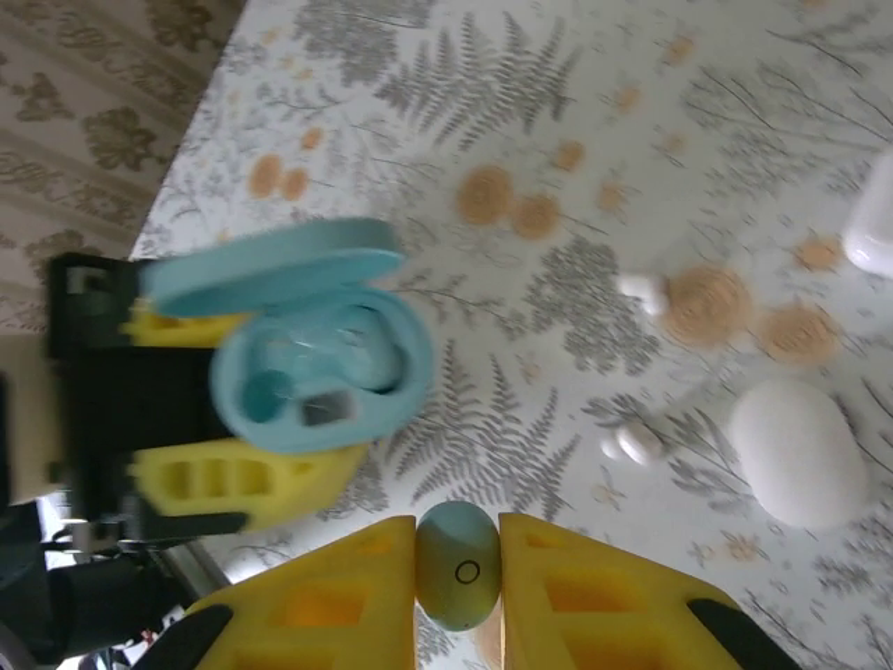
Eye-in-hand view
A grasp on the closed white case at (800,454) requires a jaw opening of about 4.2 cm.
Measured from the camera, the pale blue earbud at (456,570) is 8.6 cm away.
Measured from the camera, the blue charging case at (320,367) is 14.3 cm away.
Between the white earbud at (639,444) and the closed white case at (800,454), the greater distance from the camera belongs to the white earbud.
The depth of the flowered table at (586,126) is 31.4 cm.
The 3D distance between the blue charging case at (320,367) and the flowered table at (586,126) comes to 24.3 cm.
